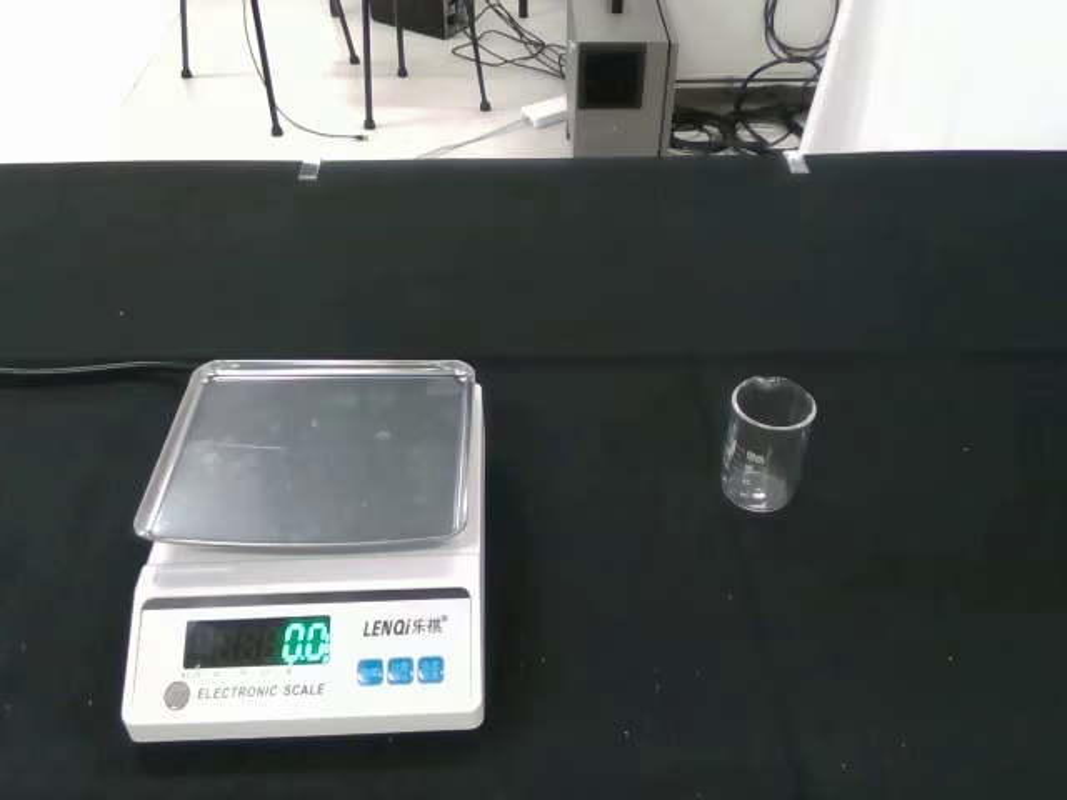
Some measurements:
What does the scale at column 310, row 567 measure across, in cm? 18.6 cm
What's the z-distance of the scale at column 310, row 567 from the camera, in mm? 571 mm
